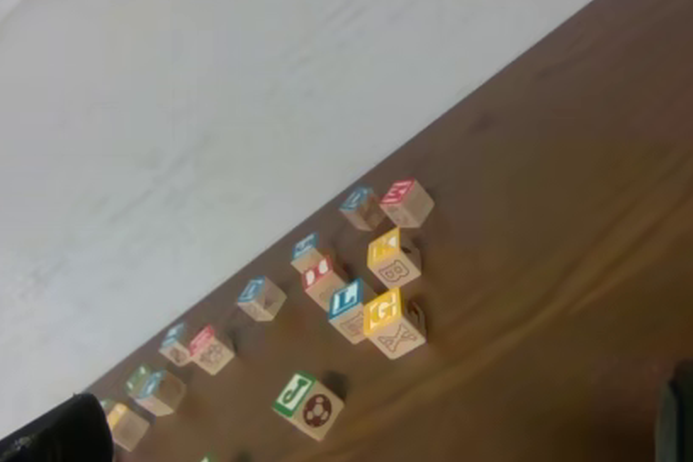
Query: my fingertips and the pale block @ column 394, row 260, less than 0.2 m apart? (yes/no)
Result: no
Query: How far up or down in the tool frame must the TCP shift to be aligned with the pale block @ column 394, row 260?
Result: 0.125 m down
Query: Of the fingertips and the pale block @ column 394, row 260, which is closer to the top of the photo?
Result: the pale block @ column 394, row 260
